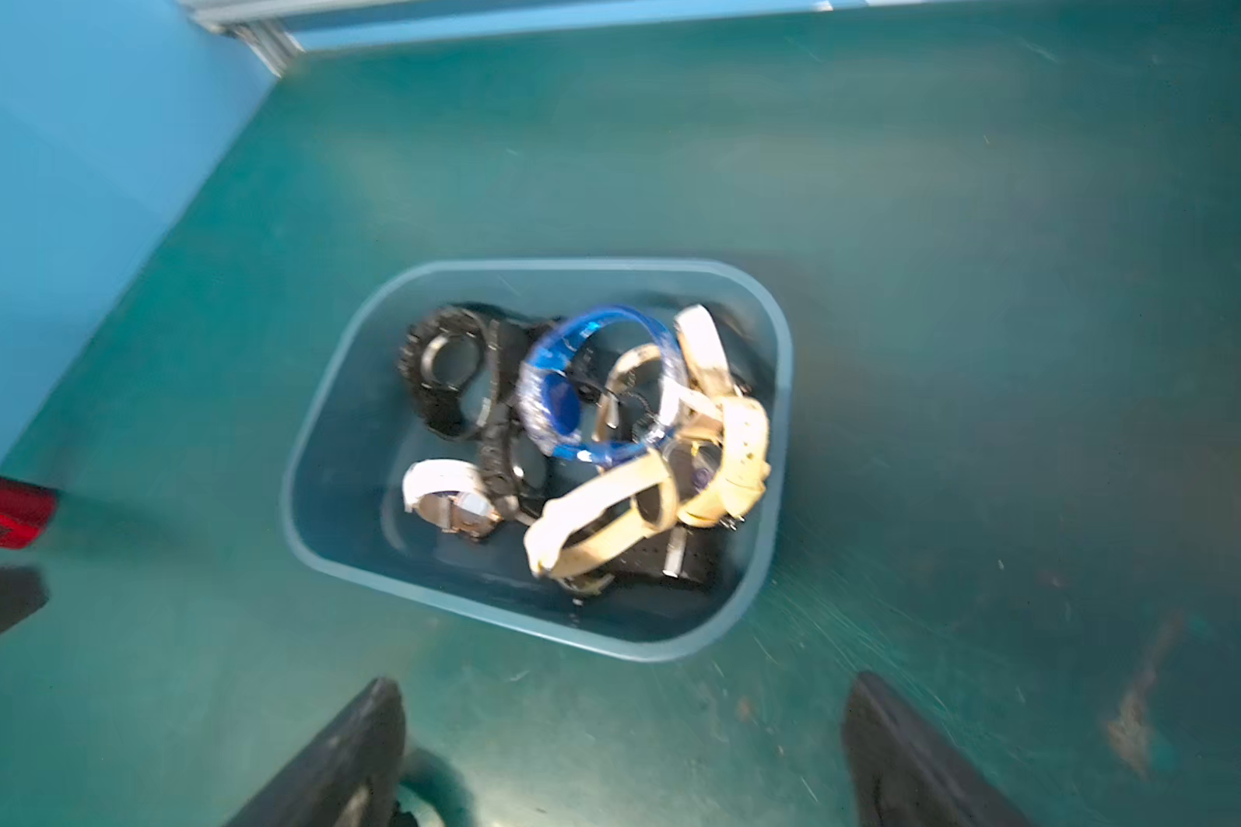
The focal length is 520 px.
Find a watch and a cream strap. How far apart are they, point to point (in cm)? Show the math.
Watch: at (478, 325), depth ≈ 29.3 cm
Cream strap: at (633, 477), depth ≈ 22.8 cm
Difference in the image plane ≈ 11.1 cm
Depth difference = 29.3 - 22.8 = 6.5 cm
Total distance = sqrt(difference in the image plane^2 + depth difference^2) = sqrt(11.1^2 + 6.5^2) = 12.9 cm
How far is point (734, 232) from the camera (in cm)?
33.3
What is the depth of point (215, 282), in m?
0.486
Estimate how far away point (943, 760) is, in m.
0.073
